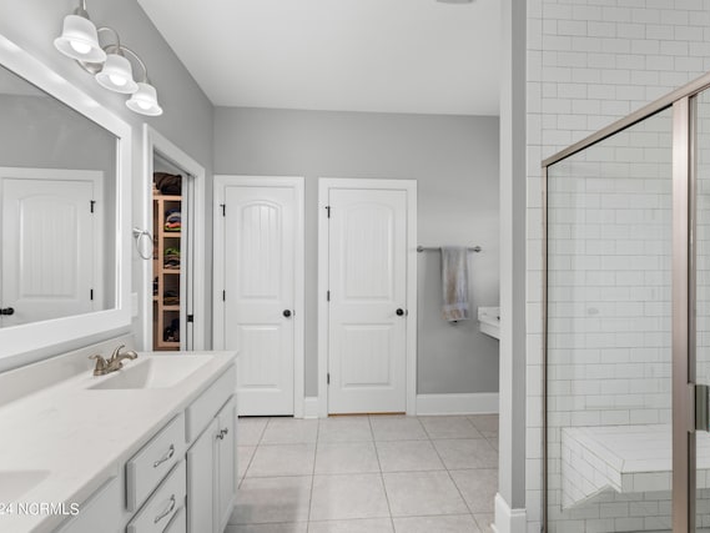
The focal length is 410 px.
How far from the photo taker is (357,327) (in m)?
3.54

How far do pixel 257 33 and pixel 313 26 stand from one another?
13.5 inches

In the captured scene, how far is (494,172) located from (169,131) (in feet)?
8.67

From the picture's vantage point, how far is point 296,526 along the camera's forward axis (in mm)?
2005

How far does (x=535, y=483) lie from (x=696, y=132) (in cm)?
154

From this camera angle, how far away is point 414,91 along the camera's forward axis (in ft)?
10.3

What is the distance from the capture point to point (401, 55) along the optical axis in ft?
8.60

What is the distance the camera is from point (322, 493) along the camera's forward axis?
7.49ft

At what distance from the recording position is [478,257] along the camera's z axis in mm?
3613

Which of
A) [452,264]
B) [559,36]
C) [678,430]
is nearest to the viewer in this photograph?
[678,430]

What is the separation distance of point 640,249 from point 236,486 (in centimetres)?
205

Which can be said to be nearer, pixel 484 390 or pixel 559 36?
pixel 559 36

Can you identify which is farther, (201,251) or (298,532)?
(201,251)

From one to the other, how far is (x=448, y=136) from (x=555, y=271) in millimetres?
2158

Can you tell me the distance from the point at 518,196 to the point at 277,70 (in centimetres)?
193

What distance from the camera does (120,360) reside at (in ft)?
5.65

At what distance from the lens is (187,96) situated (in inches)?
112

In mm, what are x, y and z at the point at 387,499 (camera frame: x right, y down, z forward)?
(179, 1271, 2217)

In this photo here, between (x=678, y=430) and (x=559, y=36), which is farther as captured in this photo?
(x=559, y=36)

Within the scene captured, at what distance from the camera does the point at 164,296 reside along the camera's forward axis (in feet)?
12.6

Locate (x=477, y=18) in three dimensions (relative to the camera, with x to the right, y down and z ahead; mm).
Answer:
(675, -1367, 2222)

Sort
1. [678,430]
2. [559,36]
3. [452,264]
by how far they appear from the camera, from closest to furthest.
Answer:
[678,430] → [559,36] → [452,264]

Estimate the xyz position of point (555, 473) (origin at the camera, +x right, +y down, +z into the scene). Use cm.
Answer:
(88, 90, 175)
